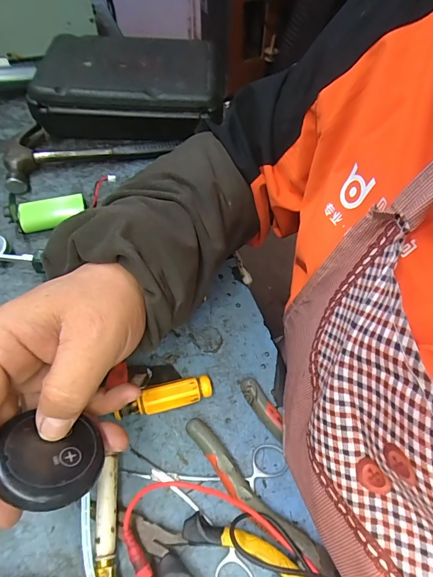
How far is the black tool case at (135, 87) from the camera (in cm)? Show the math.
Edge pixels: (27, 87), (222, 94)
Real span ~ 26.7 cm
Apparent span = sqrt((222 - 27)**2 + (94 - 87)**2) = 195 px
Focal length ~ 370 px
Distance from the camera = focal length * real span / apparent span = 370 * 26.7 / 195 = 50.7 cm
